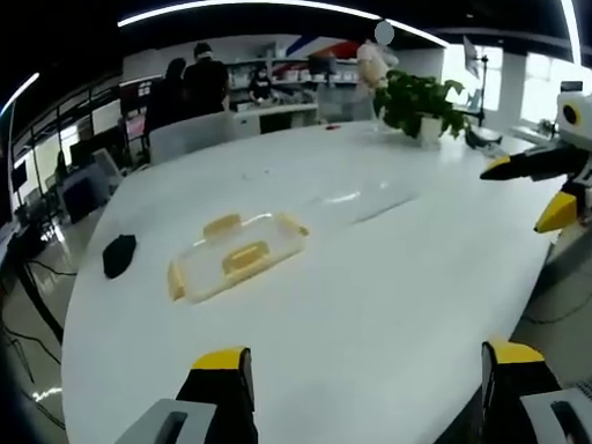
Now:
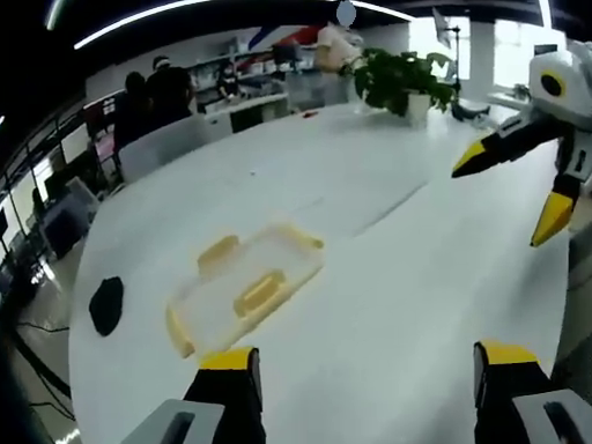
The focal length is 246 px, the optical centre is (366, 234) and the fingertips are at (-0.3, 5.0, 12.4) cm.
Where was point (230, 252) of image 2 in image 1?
[231, 228]
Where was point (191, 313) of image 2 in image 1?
[189, 267]
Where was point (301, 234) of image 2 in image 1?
[291, 221]
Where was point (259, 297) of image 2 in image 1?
[244, 260]
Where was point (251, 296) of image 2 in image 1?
[237, 257]
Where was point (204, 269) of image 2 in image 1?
[207, 237]
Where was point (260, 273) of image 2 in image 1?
[249, 242]
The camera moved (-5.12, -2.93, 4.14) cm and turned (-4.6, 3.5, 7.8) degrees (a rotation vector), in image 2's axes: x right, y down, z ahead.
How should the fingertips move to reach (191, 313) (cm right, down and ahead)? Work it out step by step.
Match in image 1: (189, 267)
Lens distortion: too large to triangulate
Estimated depth ~ 20.6 cm
Right of the camera ~ -18.9 cm
Down from the camera ~ 8.5 cm
Offset = (right, down, depth) - fingertips = (-18.9, 8.5, 20.6) - (-0.3, 5.0, 12.4) = (-18.6, 3.5, 8.2) cm
Between the fingers? no
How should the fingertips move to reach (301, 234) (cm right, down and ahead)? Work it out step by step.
Match in image 1: (291, 221)
Lens distortion: too large to triangulate
Estimated depth ~ 30.1 cm
Right of the camera ~ -8.2 cm
Down from the camera ~ -0.1 cm
Offset = (right, down, depth) - fingertips = (-8.2, -0.1, 30.1) - (-0.3, 5.0, 12.4) = (-7.9, -5.1, 17.7) cm
Between the fingers? no
